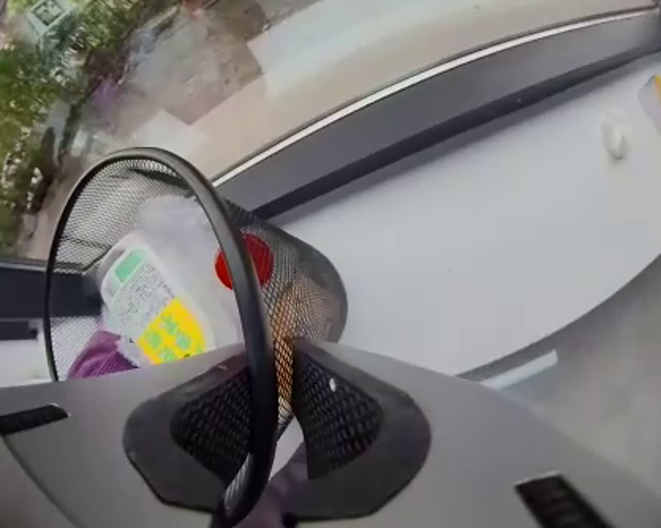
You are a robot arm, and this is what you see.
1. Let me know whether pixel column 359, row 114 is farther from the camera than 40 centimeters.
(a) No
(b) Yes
a
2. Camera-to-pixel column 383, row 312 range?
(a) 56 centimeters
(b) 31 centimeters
b
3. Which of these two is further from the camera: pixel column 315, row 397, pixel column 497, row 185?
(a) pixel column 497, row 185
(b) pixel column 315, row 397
a
